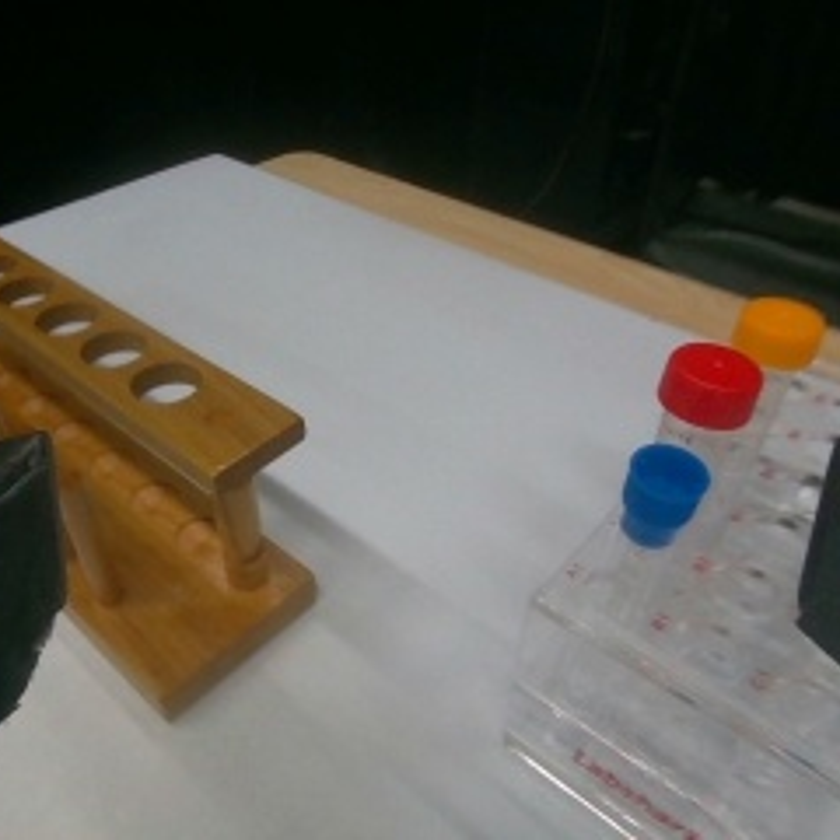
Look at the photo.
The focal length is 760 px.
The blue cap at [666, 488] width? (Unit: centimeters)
1.5 centimeters
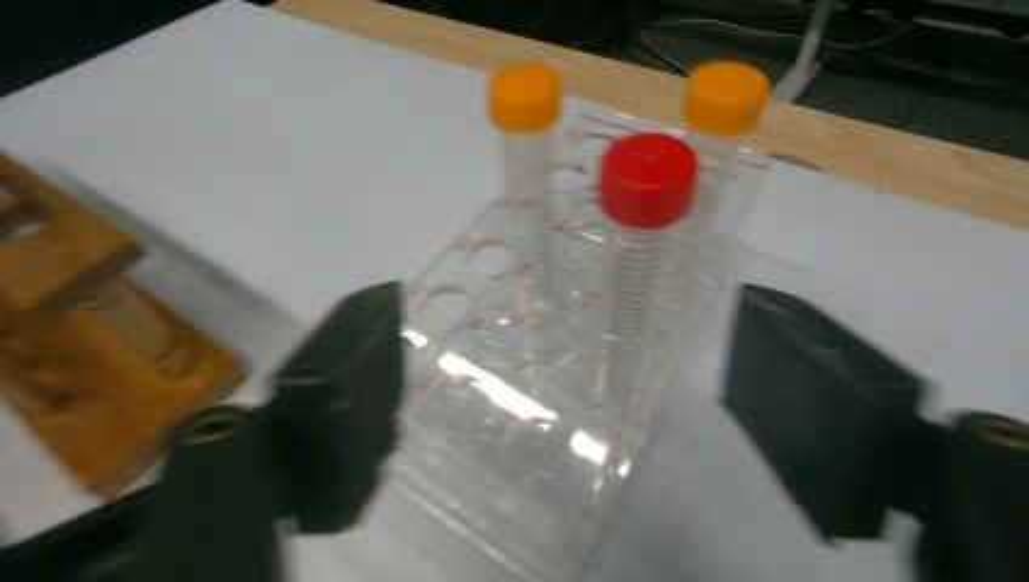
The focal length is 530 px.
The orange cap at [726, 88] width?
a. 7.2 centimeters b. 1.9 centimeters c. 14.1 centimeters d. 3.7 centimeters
b.
